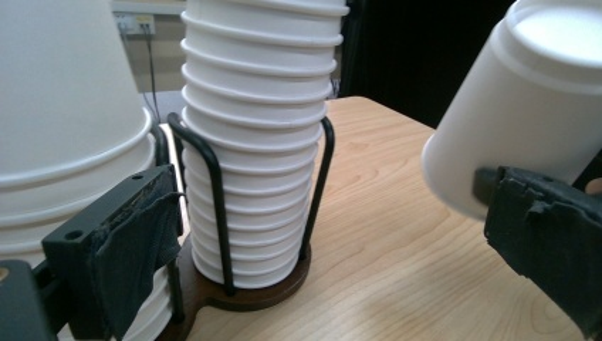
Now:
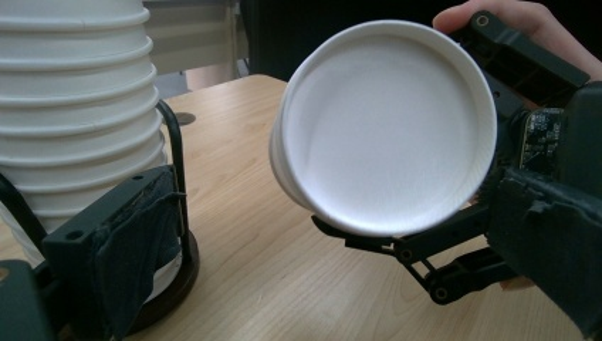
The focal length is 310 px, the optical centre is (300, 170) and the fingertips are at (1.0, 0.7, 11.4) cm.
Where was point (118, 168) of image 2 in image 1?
[290, 162]
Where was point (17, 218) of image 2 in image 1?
[213, 188]
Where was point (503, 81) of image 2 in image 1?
out of view
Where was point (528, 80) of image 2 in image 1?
out of view
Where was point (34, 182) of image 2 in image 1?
[233, 162]
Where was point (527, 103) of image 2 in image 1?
out of view
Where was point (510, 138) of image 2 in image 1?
out of view
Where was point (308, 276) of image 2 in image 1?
[418, 297]
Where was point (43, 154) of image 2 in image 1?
[247, 140]
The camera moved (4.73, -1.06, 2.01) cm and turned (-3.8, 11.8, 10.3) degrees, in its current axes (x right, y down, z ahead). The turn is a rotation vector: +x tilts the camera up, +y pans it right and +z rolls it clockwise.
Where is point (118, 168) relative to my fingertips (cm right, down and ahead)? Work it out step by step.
In image 1: (290, 162)
Lens distortion: small
With the camera's turn undone = (290, 162) rotated by (3.8, -11.8, -10.3) degrees = (222, 149)
Disparity in x = 222 - 118 = 104 px
Pixels from centre = 222 - 300 = -78 px
Depth = (focal length · move right - pixels from centre · move ahead) / disparity = (310 · 4.73 - (-78) · 2.01) / 104 = (1466.3 - (-156.78)) / 104 = 1623.08 / 104 = 15.6 cm
Right of the camera = (x - centre x) · depth / focal length = (118 - 300) · 15.6 / 310 = -9.2 cm
Down from the camera = (y - centre y) · depth / focal length = (168 - 170) · 15.6 / 310 = -0.1 cm
Offset = (right, down, depth) - fingertips = (-9.2, -0.1, 15.6) - (1.0, 0.7, 11.4) = (-10.2, -0.8, 4.2) cm
Would closing now pinch that exact spot? no
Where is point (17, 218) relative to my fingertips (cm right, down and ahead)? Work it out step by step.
In image 1: (213, 188)
Lens distortion: small
With the camera's turn undone = (213, 188) rotated by (3.8, -11.8, -10.3) degrees = (143, 191)
Disparity in x = 143 - 17 = 126 px
Pixels from centre = 143 - 300 = -157 px
Depth = (focal length · move right - pixels from centre · move ahead) / disparity = (310 · 4.73 - (-157) · 2.01) / 126 = (1466.3 - (-315.57)) / 126 = 1781.87 / 126 = 14.1 cm
Right of the camera = (x - centre x) · depth / focal length = (17 - 300) · 14.1 / 310 = -12.9 cm
Down from the camera = (y - centre y) · depth / focal length = (218 - 170) · 14.1 / 310 = 2.2 cm
Offset = (right, down, depth) - fingertips = (-12.9, 2.2, 14.1) - (1.0, 0.7, 11.4) = (-13.9, 1.5, 2.7) cm
Would closing now pinch that exact spot? no
